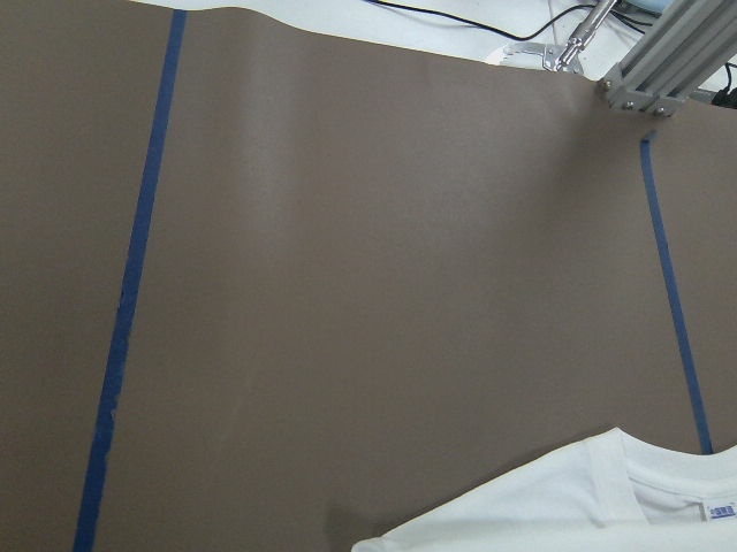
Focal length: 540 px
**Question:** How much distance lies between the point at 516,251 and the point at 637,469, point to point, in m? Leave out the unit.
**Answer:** 0.170

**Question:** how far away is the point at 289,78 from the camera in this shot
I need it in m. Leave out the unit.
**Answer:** 0.413

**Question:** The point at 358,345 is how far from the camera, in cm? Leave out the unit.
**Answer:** 34.9

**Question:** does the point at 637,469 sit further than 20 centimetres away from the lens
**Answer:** Yes

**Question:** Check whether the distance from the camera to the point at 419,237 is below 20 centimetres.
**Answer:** No

